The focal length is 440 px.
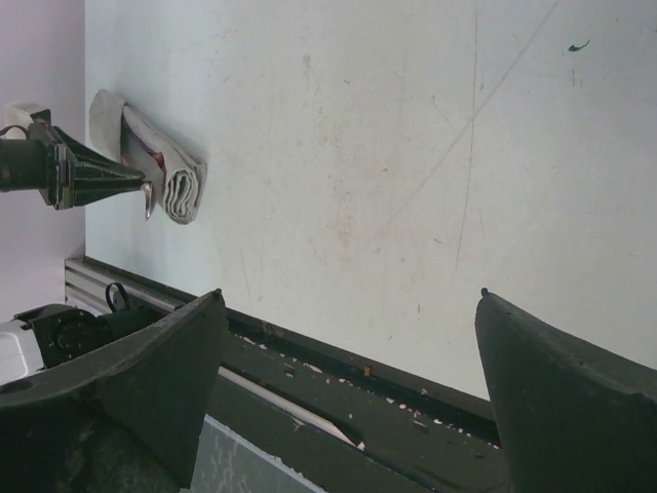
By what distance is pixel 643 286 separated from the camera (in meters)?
0.257

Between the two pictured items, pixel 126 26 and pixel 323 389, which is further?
pixel 126 26

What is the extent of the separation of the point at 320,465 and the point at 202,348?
36.9 centimetres

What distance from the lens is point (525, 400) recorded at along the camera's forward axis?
10.2cm

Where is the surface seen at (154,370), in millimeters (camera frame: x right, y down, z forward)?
(-37, 26, 96)

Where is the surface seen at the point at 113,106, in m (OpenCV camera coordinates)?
(-0.295, -0.193, 0.624)

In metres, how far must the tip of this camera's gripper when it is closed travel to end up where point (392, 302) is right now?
0.235

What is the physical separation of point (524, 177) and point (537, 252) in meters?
0.053

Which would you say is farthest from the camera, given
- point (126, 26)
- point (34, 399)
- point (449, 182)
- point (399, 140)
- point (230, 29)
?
point (126, 26)

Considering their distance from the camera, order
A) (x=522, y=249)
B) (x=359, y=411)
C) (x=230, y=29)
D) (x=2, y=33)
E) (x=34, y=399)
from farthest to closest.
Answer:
(x=2, y=33)
(x=230, y=29)
(x=359, y=411)
(x=522, y=249)
(x=34, y=399)

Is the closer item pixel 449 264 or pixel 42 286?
pixel 449 264

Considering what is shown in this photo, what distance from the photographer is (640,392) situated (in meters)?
0.064

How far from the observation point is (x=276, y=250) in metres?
0.467

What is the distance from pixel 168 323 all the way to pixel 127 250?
0.625 m

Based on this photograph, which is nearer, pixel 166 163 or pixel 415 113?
pixel 415 113

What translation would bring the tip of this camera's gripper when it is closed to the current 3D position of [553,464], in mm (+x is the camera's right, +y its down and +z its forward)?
(39, 28, -61)

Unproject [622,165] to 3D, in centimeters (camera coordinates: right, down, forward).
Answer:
(18.1, -5.0, 25.9)

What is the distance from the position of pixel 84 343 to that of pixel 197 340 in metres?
0.500

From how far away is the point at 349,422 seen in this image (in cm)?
41.5

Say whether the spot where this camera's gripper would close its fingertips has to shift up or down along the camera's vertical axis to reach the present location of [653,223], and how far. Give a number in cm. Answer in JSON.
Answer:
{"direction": "up", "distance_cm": 3.1}

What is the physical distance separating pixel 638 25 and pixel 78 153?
0.563 metres

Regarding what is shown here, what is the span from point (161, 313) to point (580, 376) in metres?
0.607

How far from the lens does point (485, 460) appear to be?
329 mm

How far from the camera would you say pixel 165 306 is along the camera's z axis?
612mm

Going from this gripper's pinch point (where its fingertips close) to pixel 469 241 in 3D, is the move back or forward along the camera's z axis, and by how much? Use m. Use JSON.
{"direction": "forward", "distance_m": 0.179}

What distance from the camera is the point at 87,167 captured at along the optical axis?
0.517 meters

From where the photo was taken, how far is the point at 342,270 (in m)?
0.410
